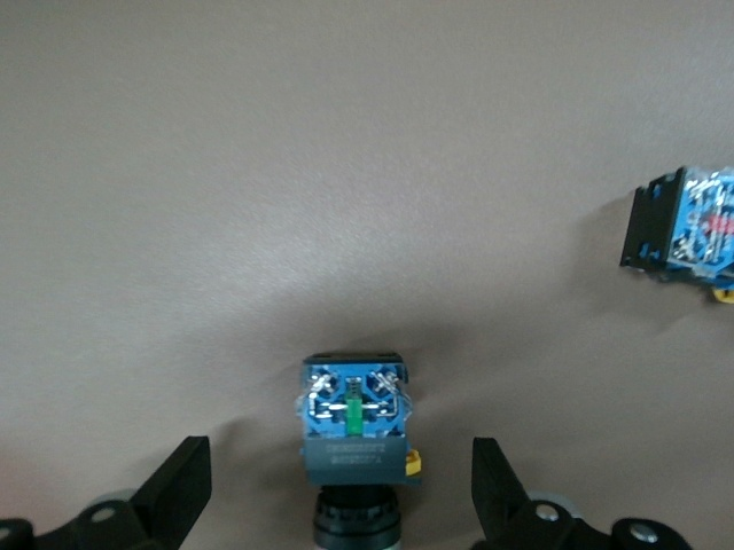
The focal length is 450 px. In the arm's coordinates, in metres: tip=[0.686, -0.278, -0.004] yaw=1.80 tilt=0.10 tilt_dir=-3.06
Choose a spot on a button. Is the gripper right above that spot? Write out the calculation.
Button: at (353, 440)
Spot straight below the gripper: (342, 447)
Error right in the image ≈ 0.005 m
Error up in the image ≈ 0.009 m
Image right, in the arm's axes = (cos(yaw), sin(yaw)) = (cos(1.80), sin(1.80)) = (-0.227, 0.974)
Image up, in the arm's axes = (-sin(yaw), cos(yaw)) = (-0.974, -0.227)
Move = error right × image right + error up × image up = 0.005 × (-0.227, 0.974) + 0.009 × (-0.974, -0.227) = (-0.010, 0.003) m
Goal = tip + move = (0.686, -0.278) + (-0.010, 0.003) = (0.676, -0.275) m
Distance to move = √((-0.010)² + 0.003²) = 0.010 m
Lined up (within 0.02 m)? 0.010 < 0.02, so yes
